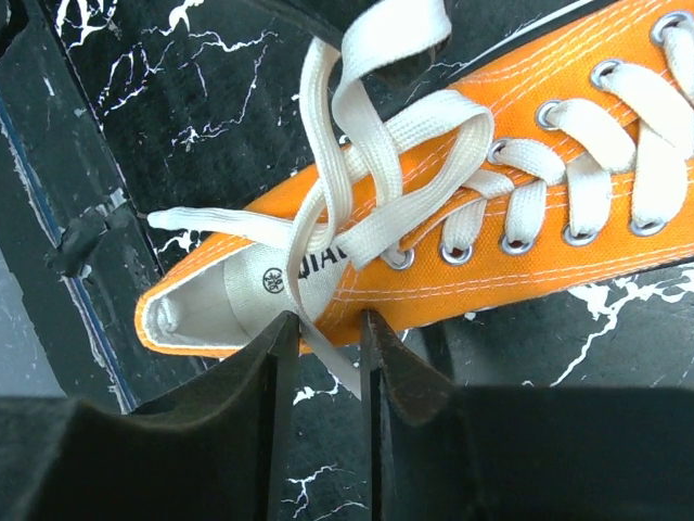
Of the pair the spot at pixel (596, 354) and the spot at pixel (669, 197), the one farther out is the spot at pixel (596, 354).
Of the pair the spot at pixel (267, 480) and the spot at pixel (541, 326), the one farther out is the spot at pixel (541, 326).
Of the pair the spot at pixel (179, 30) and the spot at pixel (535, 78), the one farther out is the spot at pixel (179, 30).
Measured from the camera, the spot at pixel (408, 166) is 13.9 cm away.
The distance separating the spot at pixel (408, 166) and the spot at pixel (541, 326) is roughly 9.0 cm.
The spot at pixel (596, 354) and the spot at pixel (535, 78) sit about 10.5 cm from each other.
